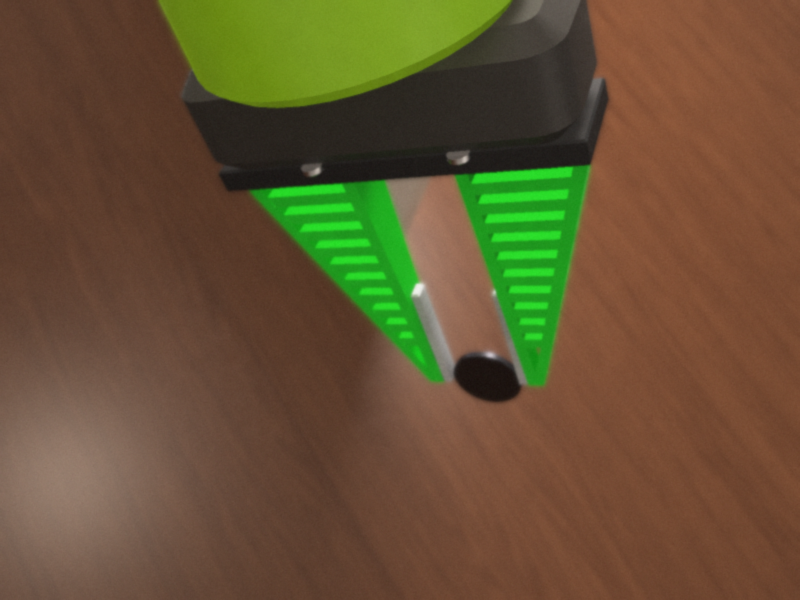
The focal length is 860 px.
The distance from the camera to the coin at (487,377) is 9.2 inches.
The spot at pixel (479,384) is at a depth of 9.4 inches.
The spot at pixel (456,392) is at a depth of 47.2 inches.
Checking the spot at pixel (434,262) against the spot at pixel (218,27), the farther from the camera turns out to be the spot at pixel (434,262).
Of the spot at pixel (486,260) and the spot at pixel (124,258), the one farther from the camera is the spot at pixel (124,258).
